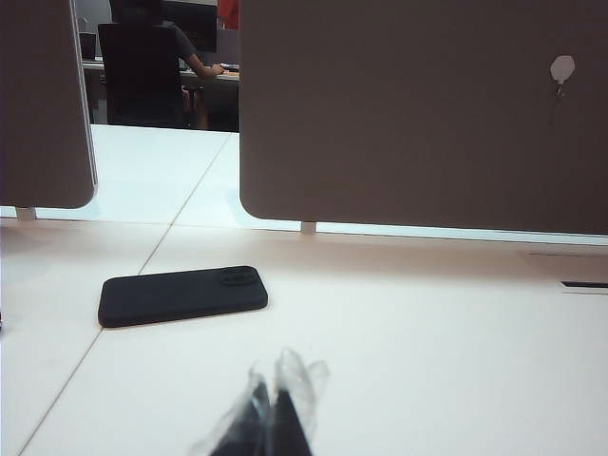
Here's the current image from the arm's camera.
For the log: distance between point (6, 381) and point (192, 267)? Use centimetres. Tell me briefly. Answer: The segment joining point (6, 381) and point (192, 267) has a length of 22.0 centimetres.
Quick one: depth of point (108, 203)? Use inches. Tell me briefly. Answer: In camera coordinates, point (108, 203) has a depth of 27.2 inches.
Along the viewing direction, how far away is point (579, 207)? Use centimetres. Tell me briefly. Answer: The distance between the lens and point (579, 207) is 63.2 centimetres.
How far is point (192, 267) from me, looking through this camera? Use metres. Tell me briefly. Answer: Point (192, 267) has a depth from the camera of 0.519 metres.
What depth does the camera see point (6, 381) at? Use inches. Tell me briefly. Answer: The z-distance from the camera to point (6, 381) is 13.2 inches.
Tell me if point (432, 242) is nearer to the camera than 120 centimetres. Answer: Yep.
